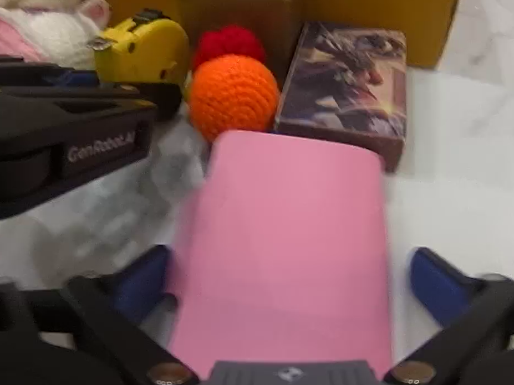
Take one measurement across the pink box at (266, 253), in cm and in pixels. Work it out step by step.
Real size: about 7.5 cm
Edges: (174, 255), (388, 251)
Size in pixels = sqrt((388 - 174)^2 + (255 - 251)^2) = 214 px
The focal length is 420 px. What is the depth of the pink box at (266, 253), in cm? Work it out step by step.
Depth = focal length * real size / size in pixels = 420 * 7.5 / 214 = 14.7 cm
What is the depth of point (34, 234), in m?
0.163
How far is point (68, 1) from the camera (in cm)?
22.0
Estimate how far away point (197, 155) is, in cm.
19.5
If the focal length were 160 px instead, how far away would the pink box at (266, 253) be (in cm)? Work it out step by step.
Depth = focal length * real size / size in pixels = 160 * 7.5 / 214 = 5.6 cm
